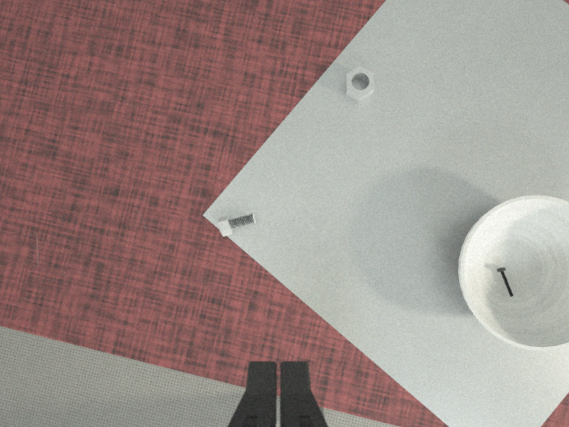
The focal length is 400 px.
<question>Which one is farther, camera-wise: the bowl at (529, 272) or the surface at (45, 339)?</question>
<answer>surface at (45, 339)</answer>
<question>Depth-wise, how much farther is the surface at (6, 378) than the bolt at (233, 223)? In meters, please.</question>
<answer>0.922</answer>
<question>What's the distance to the nut at (363, 76) from the camera position? In meters, please.</question>
<answer>0.380</answer>
<question>How far is the surface at (465, 22) from me, looking through this camera? In meters, please.</question>
<answer>0.387</answer>
<question>What's the camera depth reading for the surface at (515, 211)? In meters, please.</question>
<answer>0.354</answer>
